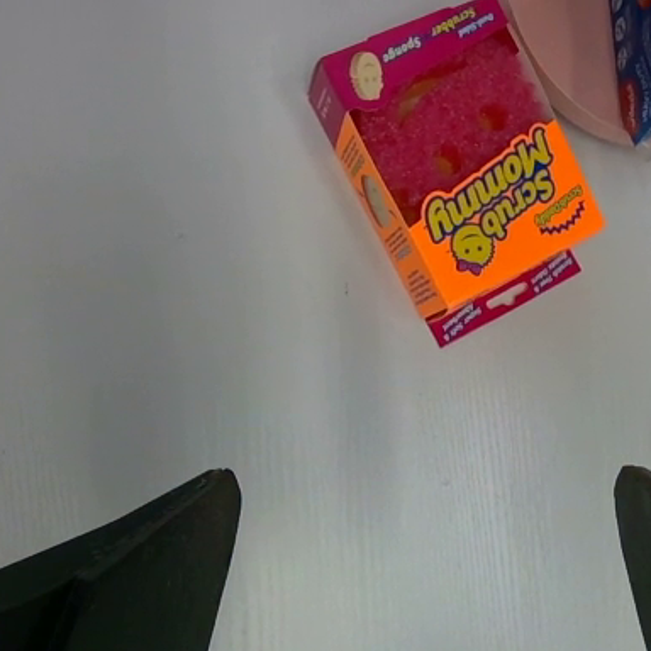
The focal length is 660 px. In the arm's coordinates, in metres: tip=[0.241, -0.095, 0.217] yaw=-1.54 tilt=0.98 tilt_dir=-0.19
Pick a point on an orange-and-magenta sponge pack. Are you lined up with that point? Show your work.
Orange-and-magenta sponge pack: at (443, 129)
Where the gripper would land if lowered straight down: (308, 467)
Gap right in the picture ≈ 0.058 m
Gap up in the picture ≈ 0.166 m
Picture right, in the arm's axes = (cos(yaw), sin(yaw)) = (cos(-1.54), sin(-1.54)) = (0.031, -1.000)
Picture up, in the arm's axes = (-sin(yaw), cos(yaw)) = (1.000, 0.031)
Move = gap right · picture right + gap up · picture up = 0.058 · (0.031, -1.000) + 0.166 · (1.000, 0.031) = (0.168, -0.053) m
Goal = tip + move = (0.241, -0.095) + (0.168, -0.053) = (0.409, -0.148) m
Distance to move = √(0.168² + (-0.053)²) = 0.176 m
Lined up (within 0.02 m)? 0.176 ≥ 0.02, so no
